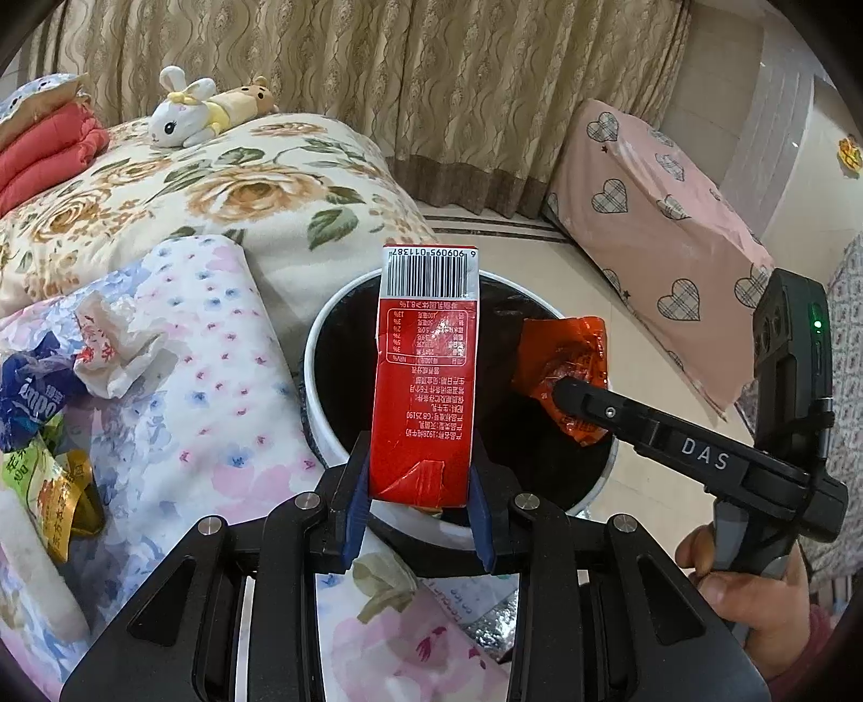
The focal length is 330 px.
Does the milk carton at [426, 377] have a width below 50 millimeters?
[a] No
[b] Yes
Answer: b
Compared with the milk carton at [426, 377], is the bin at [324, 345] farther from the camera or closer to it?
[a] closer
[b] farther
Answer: b
